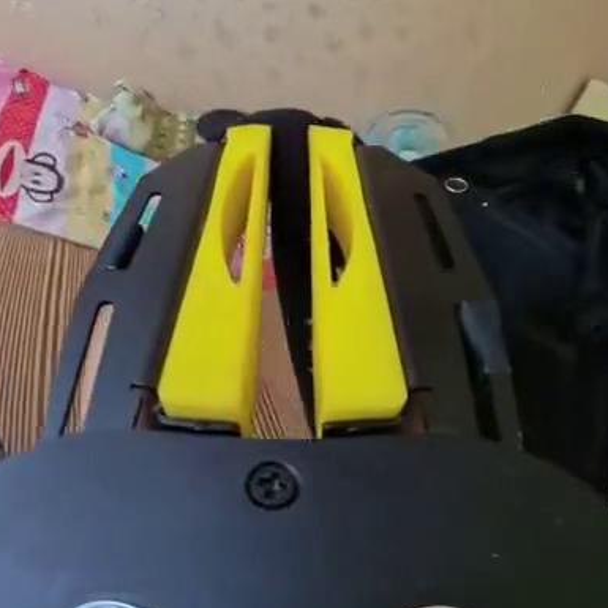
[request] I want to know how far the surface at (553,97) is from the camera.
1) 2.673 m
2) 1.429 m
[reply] 1
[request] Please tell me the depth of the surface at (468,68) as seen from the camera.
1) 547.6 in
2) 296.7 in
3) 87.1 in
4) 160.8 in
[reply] 3
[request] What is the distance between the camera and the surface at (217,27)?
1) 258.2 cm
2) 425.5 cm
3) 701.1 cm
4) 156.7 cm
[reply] 4
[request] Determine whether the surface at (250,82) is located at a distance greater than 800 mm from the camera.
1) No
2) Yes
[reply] 2
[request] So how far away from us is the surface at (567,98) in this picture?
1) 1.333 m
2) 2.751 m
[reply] 2
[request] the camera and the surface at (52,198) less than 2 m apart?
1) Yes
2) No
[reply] 1
